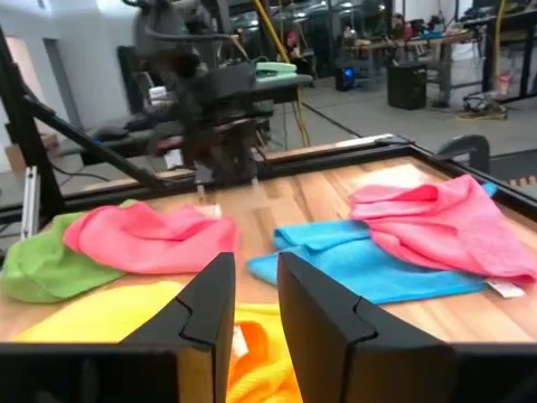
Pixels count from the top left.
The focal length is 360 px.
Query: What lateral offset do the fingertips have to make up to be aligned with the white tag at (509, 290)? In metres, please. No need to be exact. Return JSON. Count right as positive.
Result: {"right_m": 0.25}
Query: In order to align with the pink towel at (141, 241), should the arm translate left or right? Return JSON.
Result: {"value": "left"}
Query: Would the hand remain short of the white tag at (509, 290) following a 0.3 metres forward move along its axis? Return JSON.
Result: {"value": false}
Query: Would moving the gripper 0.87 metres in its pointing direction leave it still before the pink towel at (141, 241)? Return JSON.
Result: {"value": false}
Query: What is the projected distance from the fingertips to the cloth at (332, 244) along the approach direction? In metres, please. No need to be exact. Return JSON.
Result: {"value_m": 0.27}
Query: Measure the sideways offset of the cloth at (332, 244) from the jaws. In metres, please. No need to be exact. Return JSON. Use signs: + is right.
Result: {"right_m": 0.11}
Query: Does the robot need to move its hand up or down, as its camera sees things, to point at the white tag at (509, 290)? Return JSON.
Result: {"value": "down"}
